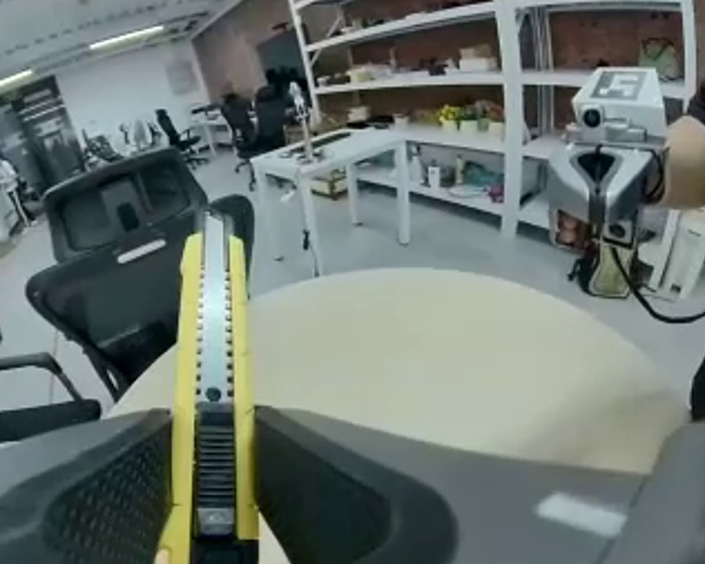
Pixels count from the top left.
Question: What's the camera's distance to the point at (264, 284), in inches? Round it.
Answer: 89 inches.

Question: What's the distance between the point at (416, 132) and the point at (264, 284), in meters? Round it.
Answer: 1.73 meters.

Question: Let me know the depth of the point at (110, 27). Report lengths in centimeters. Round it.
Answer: 322 centimeters.

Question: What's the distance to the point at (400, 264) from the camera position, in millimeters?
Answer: 2300 millimeters.

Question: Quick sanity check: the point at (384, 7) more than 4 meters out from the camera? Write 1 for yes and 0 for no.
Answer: 0

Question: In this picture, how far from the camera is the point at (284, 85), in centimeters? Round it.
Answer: 375 centimeters.

